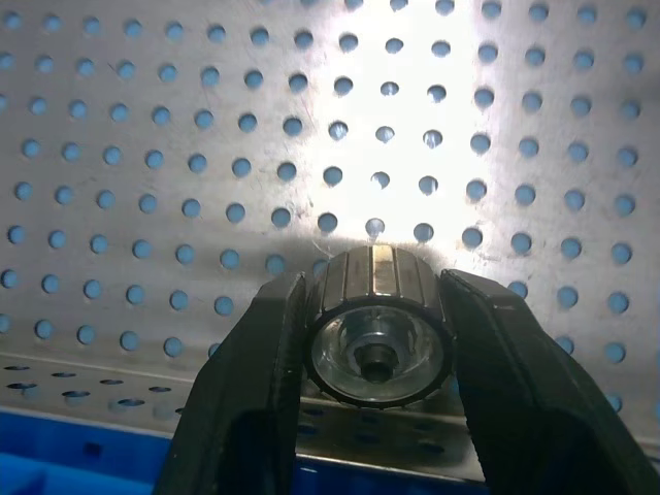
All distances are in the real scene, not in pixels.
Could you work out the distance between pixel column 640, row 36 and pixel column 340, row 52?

97 mm.

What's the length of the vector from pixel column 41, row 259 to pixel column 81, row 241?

16 mm.

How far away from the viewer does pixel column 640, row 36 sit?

129 mm.

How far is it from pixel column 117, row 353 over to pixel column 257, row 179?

74 mm.

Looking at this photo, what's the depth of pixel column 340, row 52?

134 mm.

